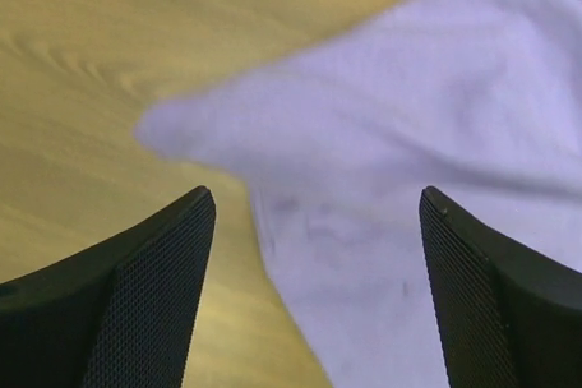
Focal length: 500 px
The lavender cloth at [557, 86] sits 7.9 inches from the gripper's fingertips.
